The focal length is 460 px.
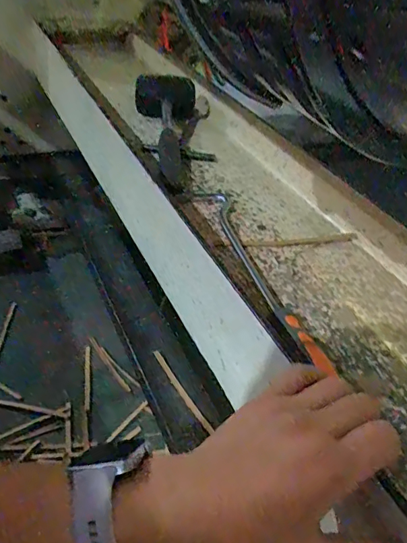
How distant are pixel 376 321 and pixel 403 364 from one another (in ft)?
0.173

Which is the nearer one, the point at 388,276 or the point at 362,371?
the point at 362,371

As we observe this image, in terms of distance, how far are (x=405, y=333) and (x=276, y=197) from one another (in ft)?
0.835

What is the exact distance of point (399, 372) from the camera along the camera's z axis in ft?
1.259

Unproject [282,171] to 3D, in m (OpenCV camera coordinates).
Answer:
(0.113, -0.143, 0.666)

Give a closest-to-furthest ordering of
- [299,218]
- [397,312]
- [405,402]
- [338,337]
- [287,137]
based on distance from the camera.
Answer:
[405,402] → [338,337] → [397,312] → [299,218] → [287,137]

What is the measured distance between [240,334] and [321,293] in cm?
9.3

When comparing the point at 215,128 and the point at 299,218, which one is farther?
the point at 215,128

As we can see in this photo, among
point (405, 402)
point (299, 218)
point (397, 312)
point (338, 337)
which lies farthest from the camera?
point (299, 218)

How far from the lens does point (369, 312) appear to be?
44.1 centimetres

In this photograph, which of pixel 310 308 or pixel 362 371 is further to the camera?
pixel 310 308

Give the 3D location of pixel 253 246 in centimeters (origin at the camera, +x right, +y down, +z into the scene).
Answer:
(5.5, -2.7, 50.7)

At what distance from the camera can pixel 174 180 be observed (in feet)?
1.930

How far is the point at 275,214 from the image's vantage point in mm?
568

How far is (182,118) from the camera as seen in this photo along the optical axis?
0.745 metres

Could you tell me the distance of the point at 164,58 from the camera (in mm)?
1018

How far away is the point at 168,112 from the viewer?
74.0 centimetres

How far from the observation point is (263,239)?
1.704 ft

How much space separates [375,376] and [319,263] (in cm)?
15.3

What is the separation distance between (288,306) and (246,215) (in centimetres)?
16.2

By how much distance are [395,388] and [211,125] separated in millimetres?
553

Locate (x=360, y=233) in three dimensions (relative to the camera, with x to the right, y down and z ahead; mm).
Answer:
(178, -43, 524)

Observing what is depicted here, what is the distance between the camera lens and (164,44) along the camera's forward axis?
1.018m
